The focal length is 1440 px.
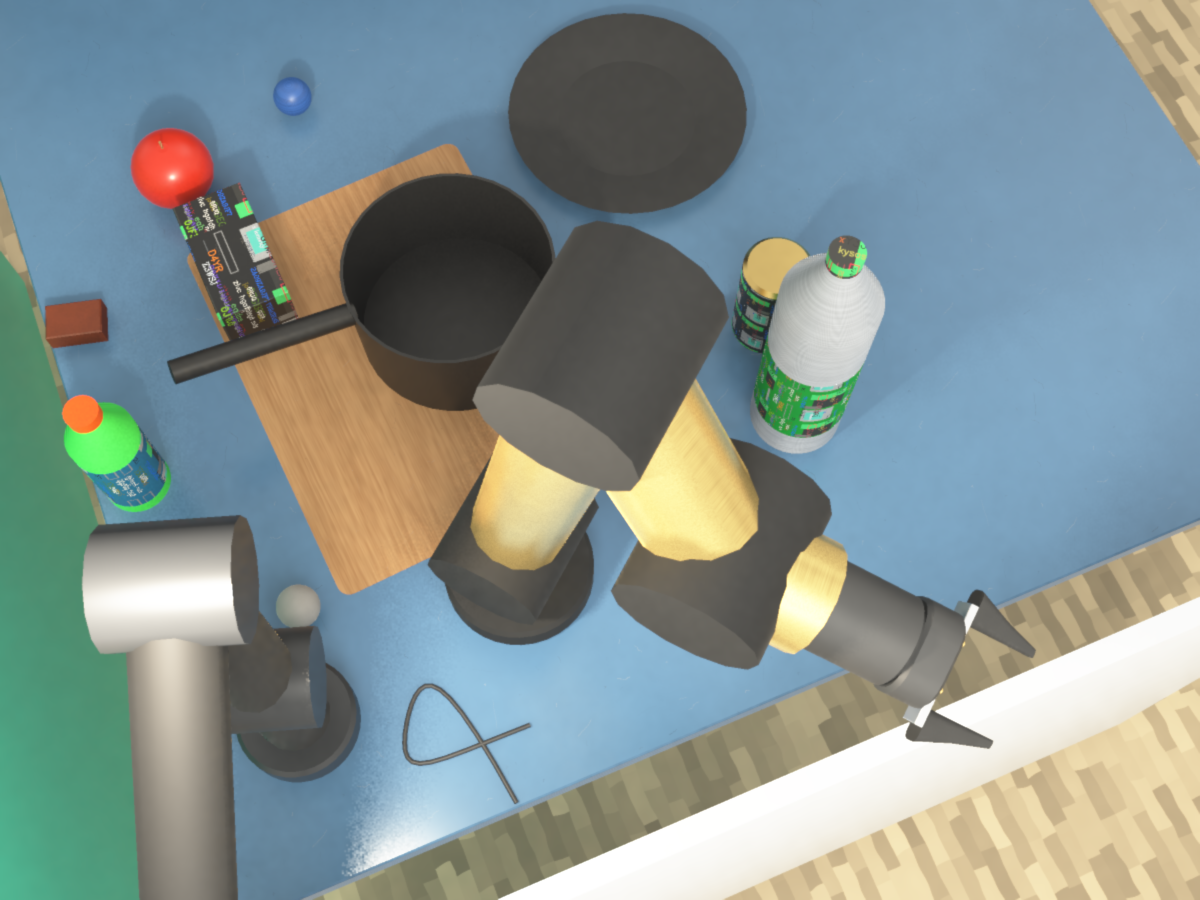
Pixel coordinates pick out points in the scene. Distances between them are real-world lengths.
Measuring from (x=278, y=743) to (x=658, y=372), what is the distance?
0.606 meters

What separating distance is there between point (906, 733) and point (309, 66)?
3.234 ft

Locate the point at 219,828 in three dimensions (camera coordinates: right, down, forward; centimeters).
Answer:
(-24.0, 23.8, 90.7)

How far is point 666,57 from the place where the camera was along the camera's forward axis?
1551 millimetres

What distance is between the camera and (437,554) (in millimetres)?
1201

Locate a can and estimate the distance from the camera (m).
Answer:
[762,288], 1.318 m

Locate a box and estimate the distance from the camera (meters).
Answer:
(235, 262), 1.378 meters

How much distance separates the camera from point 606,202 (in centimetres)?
147.5

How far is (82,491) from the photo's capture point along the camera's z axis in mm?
2319

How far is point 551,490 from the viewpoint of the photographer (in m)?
0.948

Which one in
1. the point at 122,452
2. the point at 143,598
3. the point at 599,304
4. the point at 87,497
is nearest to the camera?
the point at 599,304

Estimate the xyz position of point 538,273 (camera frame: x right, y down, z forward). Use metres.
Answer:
(-0.062, -0.178, 1.448)

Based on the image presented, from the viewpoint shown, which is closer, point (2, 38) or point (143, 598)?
point (143, 598)

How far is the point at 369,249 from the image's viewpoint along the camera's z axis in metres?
1.398

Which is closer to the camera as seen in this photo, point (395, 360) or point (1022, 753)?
point (395, 360)

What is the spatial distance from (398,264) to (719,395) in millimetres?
351

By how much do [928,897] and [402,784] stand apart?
3.770 feet

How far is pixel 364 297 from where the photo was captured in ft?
4.688

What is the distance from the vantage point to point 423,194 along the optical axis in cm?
138.9
